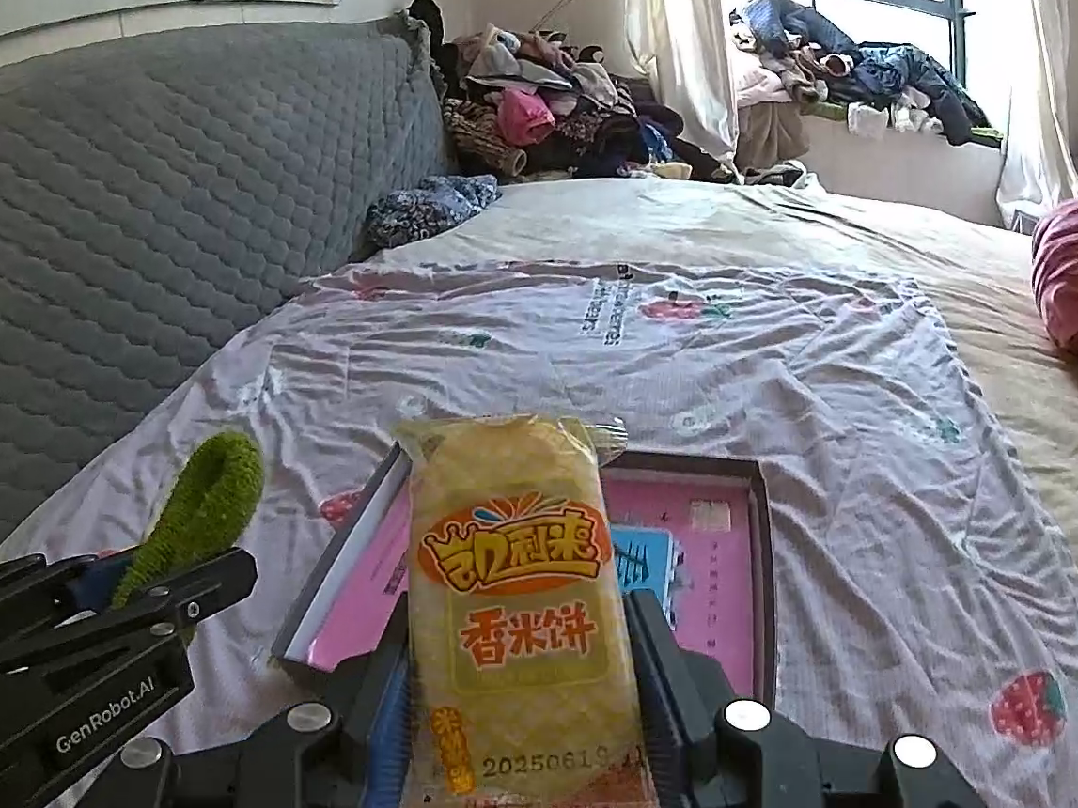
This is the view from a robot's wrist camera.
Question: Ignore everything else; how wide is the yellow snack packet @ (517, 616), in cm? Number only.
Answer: 3.8

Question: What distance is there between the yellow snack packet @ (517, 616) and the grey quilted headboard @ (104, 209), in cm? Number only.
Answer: 88.4

